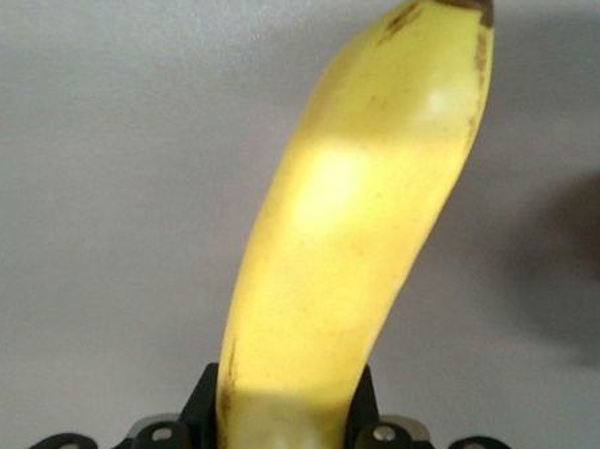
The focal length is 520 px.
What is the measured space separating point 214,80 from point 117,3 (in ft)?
0.15

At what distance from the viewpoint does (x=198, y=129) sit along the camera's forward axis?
0.21 m

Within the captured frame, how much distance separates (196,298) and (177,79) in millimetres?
96

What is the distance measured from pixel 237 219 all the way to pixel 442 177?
0.12 metres

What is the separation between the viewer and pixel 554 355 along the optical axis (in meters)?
0.22

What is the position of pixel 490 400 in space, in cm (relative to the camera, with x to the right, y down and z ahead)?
(8.7, 8.0, 23.2)

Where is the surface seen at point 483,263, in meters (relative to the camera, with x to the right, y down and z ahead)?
(0.075, 0.016, 0.208)

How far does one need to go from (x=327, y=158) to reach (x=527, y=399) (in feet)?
0.59

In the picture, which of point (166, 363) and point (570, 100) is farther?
point (166, 363)

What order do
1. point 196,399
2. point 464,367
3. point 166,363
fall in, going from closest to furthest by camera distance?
point 196,399
point 464,367
point 166,363

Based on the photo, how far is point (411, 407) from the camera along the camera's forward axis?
240 millimetres

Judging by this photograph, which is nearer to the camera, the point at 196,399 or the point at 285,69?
the point at 196,399

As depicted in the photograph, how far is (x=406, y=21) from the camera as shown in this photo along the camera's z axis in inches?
4.15

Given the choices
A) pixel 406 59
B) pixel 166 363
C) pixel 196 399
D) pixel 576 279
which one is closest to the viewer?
pixel 406 59

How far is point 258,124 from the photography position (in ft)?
0.66

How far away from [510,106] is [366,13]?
62mm

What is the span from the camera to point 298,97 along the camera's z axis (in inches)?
7.70

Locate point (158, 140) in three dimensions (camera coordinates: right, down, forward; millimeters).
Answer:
(-57, -34, 211)

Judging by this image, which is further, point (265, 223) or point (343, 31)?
point (343, 31)

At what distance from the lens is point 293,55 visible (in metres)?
0.19

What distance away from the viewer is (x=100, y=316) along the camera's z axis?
9.73 inches

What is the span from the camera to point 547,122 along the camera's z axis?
184 millimetres

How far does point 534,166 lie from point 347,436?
0.400ft
